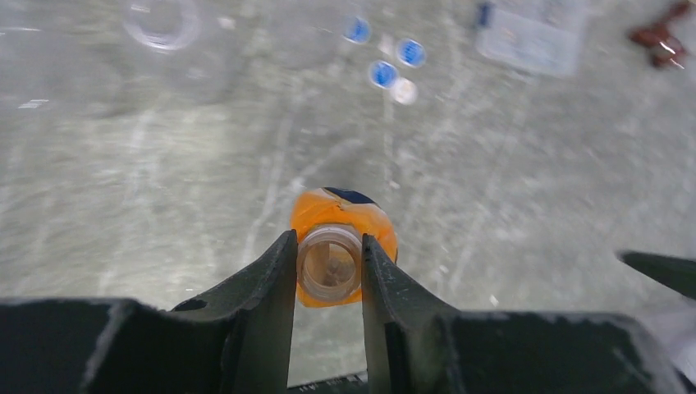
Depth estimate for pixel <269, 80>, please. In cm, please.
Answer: 38 cm.
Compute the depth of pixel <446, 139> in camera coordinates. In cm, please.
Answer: 46 cm.
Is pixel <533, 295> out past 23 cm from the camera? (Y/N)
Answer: Y.
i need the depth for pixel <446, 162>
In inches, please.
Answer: 18 in.
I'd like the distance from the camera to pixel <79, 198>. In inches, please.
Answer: 14 in.
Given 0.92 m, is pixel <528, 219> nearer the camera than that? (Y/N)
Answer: Y.
